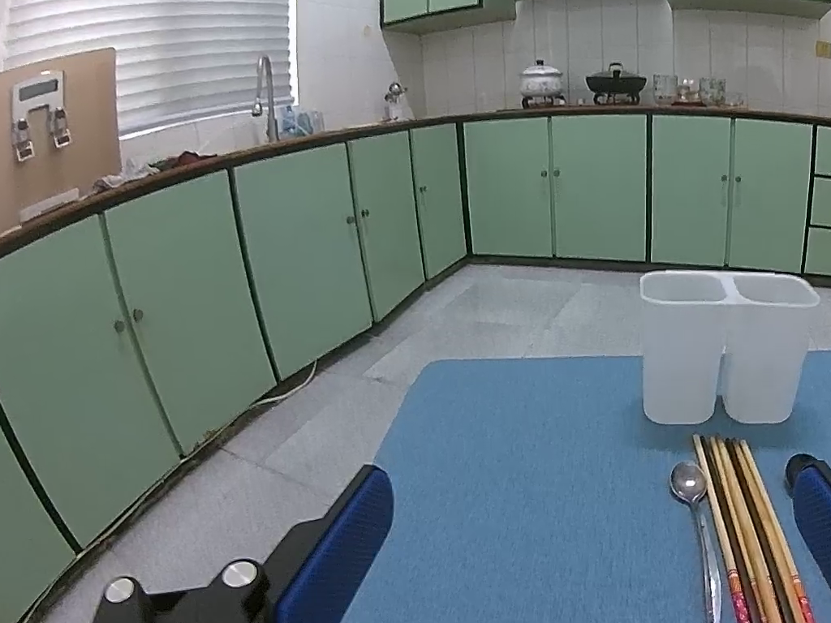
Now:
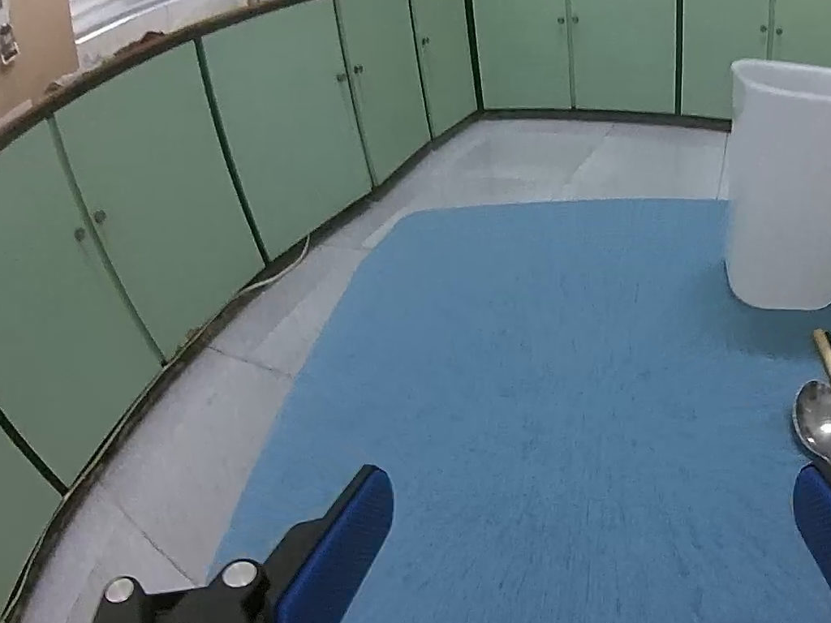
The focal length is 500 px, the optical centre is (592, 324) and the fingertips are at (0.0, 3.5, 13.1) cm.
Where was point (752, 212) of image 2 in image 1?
[652, 368]
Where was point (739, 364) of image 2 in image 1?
[644, 457]
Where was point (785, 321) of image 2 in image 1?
[679, 431]
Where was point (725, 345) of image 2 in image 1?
[635, 446]
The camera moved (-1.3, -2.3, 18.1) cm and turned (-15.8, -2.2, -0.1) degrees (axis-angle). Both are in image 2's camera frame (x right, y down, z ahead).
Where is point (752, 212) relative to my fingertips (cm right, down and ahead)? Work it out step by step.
Same point in image 1: (652, 368)
Lens distortion: too large to triangulate
Depth: about 23.5 cm
Right of the camera: about 8.0 cm
Down from the camera: about -5.5 cm
From the fingertips = (right, down, depth) - fingertips = (8.0, -5.5, 23.5) - (0.0, 3.5, 13.1) = (8.0, -9.0, 10.4) cm
If I closed now, would that point be between the fingertips? no
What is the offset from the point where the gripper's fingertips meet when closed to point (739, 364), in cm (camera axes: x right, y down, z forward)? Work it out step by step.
Same point in image 1: (644, 457)
Lens distortion: small
Corrected for the turn = (644, 457) rotated by (15.8, 2.2, 0.1) degrees = (661, 316)
Shift in x = 661 - 739 = -78 px
Pixels from centre = 661 - 592 = 69 px
Depth = (focal length * move right - pixels from centre * move ahead) / shift = (500 * (-1.3) - 69 * 18.1) / (-78) = (-650 - 1248.9) / (-78) = -1898.9 / (-78) = 24.3 cm
Right of the camera: about 7.4 cm
Down from the camera: about 2.0 cm
From the fingertips = (right, down, depth) - fingertips = (7.4, 2.0, 24.3) - (0.0, 3.5, 13.1) = (7.4, -1.5, 11.2) cm
If I closed now, would that point be between the fingertips? no
